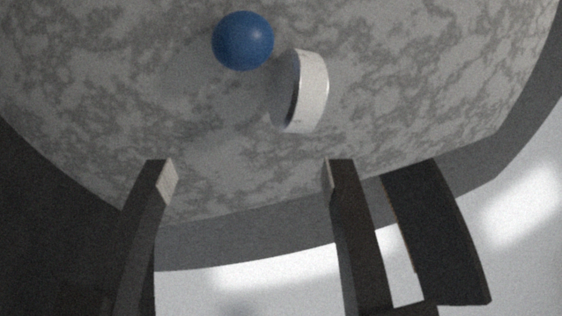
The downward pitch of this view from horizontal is 35°.
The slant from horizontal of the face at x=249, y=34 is 35°.
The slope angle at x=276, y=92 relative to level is 90°.
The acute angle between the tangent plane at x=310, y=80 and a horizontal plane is 49°.
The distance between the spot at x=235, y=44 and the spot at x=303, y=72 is 6 cm.
